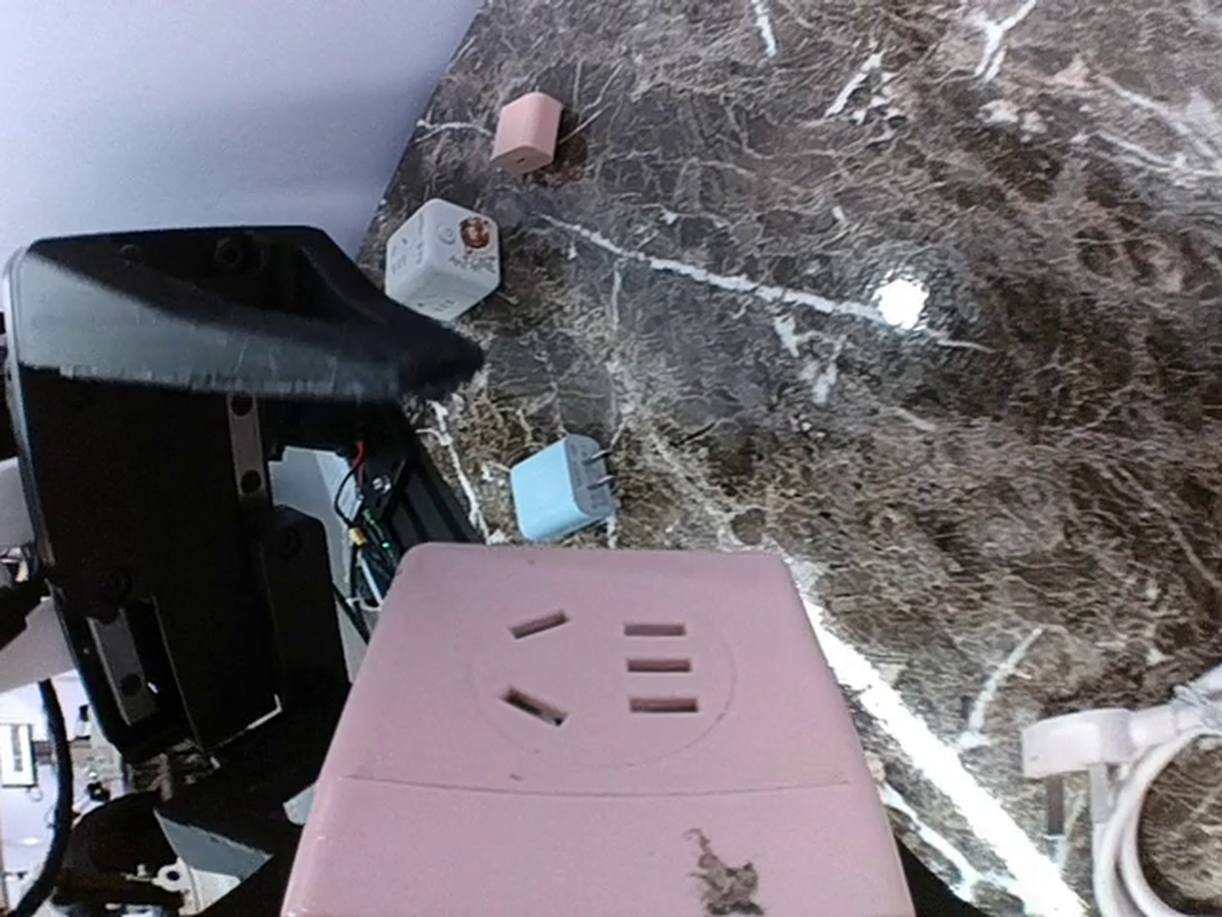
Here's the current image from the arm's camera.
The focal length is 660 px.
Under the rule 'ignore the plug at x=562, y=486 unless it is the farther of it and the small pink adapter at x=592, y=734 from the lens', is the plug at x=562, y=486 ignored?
No.
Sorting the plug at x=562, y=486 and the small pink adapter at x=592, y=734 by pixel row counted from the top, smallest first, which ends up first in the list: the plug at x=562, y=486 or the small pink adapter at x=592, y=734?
The plug.
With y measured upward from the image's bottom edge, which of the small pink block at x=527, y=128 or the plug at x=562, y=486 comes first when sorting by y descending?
The small pink block.
